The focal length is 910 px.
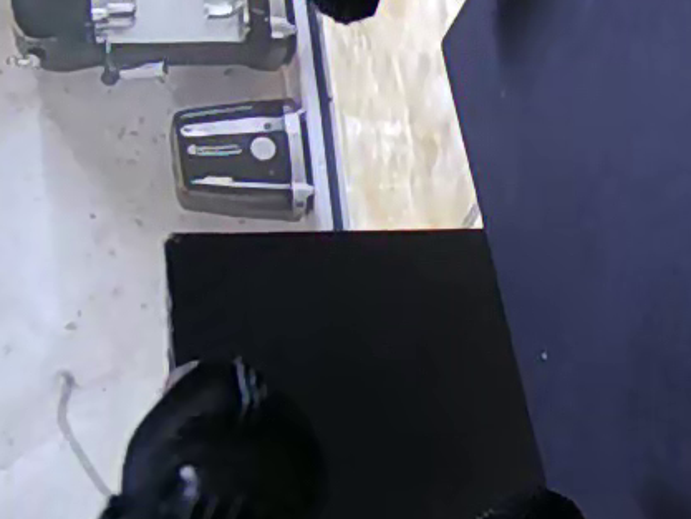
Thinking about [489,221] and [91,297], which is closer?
[489,221]

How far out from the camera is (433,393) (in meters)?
0.332

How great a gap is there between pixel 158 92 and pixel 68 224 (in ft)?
0.497

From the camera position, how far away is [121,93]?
2.679 ft

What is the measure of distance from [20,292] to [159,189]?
0.139 metres

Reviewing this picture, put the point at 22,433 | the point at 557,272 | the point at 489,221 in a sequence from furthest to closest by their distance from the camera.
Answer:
the point at 22,433, the point at 489,221, the point at 557,272

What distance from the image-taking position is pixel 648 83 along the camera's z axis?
6.42 inches

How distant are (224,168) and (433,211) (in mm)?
325

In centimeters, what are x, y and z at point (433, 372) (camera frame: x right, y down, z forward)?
(3.4, 4.2, 33.6)

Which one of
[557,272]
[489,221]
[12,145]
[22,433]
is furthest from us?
[12,145]

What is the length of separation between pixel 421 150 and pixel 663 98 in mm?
383

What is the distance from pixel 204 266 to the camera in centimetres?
33.9

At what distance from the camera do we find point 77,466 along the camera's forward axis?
64.8 centimetres

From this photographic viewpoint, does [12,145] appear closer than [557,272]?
No

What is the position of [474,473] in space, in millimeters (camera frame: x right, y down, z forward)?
(47, 78, 322)

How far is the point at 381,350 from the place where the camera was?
33.6 cm

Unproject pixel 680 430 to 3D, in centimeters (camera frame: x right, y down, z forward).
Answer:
(6.4, 3.2, 16.3)

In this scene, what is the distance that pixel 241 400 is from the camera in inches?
3.73

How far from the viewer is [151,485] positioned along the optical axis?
82 mm

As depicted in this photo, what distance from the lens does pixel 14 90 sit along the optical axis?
79.0 centimetres

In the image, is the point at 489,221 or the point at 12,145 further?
the point at 12,145

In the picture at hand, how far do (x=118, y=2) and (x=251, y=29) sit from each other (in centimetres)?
10.8
